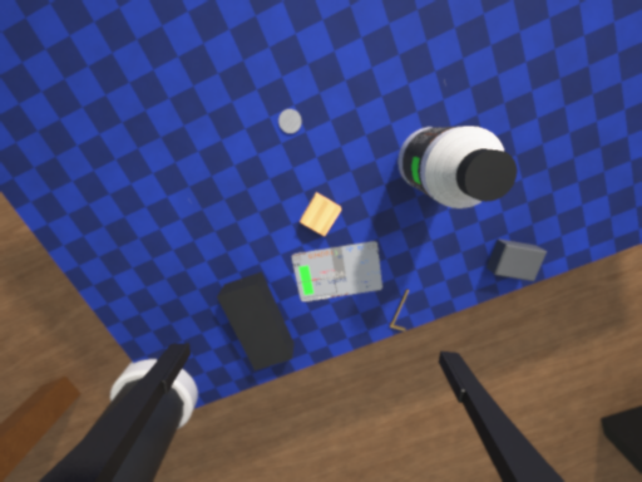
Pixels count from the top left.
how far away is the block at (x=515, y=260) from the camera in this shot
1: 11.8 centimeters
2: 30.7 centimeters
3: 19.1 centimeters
2
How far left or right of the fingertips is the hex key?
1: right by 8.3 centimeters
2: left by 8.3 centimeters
1
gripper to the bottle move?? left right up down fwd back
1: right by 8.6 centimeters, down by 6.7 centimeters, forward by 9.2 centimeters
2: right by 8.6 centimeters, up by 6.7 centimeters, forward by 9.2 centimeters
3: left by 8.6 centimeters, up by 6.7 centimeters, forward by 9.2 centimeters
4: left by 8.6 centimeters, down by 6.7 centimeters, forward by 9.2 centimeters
2
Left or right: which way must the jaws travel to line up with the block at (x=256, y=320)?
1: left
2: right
1
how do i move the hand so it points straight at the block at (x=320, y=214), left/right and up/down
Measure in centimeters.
Right by 0.1 centimeters, up by 1.6 centimeters.
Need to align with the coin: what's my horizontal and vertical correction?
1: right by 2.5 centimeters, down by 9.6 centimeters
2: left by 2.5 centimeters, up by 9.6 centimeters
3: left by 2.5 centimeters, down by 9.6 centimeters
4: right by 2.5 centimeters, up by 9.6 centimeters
2
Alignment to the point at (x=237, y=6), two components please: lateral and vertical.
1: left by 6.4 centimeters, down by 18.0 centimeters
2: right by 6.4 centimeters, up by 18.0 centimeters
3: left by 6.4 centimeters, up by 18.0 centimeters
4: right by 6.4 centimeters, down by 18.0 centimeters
3
